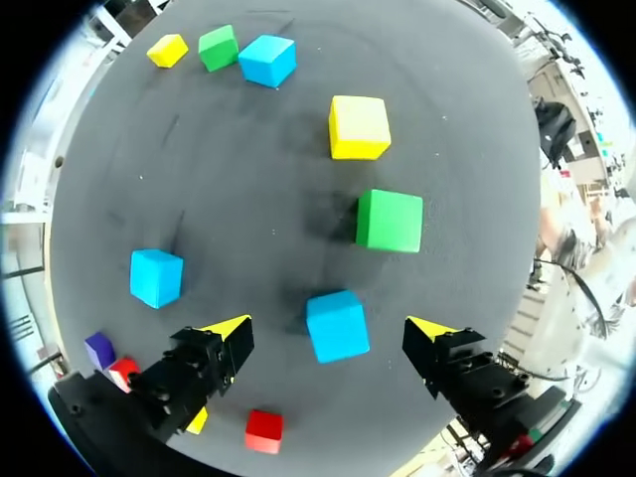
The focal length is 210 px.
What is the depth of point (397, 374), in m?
0.14
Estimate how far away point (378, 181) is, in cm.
13.3
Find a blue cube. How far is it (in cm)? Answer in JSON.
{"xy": [338, 326], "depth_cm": 10.2}
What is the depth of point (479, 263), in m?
0.14
